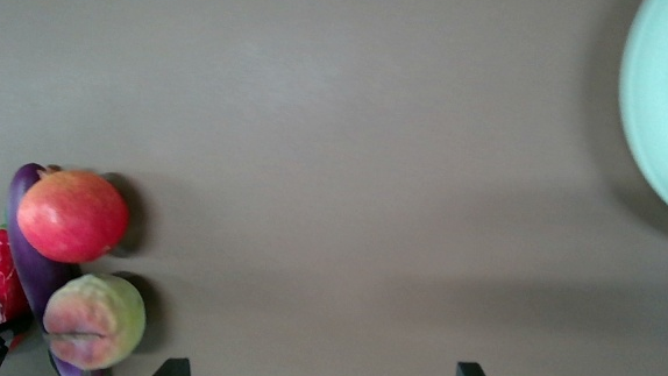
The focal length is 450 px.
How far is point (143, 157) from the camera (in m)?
0.405
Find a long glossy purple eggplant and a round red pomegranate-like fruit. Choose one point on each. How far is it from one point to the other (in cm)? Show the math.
Long glossy purple eggplant: pixel (42, 275), depth: about 39.5 cm
Round red pomegranate-like fruit: pixel (72, 214), depth: about 35.8 cm
Gap across the image: about 7.4 cm
Depth gap = 39.5 - 35.8 = 3.7 cm
Straight-line distance = sqrt(gap across the image^2 + depth gap^2) = sqrt(7.4^2 + 3.7^2) = 8.3 cm
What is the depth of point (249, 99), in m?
0.374
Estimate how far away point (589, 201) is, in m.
0.330
